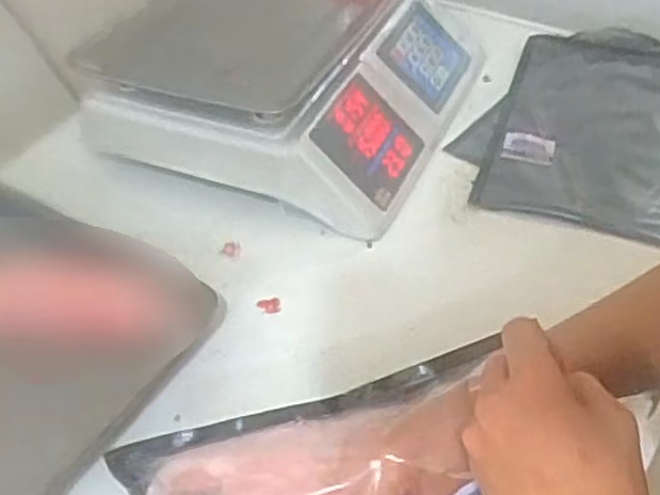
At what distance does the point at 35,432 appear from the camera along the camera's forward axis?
55.6cm

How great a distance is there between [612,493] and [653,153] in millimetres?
502

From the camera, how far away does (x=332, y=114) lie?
0.690m

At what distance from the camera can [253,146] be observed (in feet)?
2.204

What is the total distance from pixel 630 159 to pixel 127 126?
48.5 cm

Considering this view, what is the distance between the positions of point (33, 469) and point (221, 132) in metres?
0.321

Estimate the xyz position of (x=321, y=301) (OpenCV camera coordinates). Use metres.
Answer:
(-0.007, 0.046, 0.642)

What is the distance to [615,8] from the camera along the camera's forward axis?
118.9 cm

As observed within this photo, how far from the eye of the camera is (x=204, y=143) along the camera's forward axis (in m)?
0.696

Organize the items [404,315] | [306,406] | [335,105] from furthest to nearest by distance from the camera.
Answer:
[335,105], [404,315], [306,406]

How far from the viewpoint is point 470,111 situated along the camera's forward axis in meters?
0.802

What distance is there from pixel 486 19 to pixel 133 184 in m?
0.450

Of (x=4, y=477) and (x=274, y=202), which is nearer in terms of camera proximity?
(x=4, y=477)

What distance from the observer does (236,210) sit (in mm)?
712

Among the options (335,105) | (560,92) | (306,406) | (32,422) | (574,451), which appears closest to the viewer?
(574,451)

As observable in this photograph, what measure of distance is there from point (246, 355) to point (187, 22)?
351mm

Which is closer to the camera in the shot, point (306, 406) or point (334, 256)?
point (306, 406)

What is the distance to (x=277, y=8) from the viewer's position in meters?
0.788

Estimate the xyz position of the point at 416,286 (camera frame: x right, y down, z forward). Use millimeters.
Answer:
(75, 34, 645)

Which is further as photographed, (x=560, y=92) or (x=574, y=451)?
(x=560, y=92)

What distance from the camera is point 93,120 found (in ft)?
2.369

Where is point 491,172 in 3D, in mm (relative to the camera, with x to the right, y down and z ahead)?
(159, -73, 739)

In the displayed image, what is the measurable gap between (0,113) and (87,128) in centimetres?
23.2
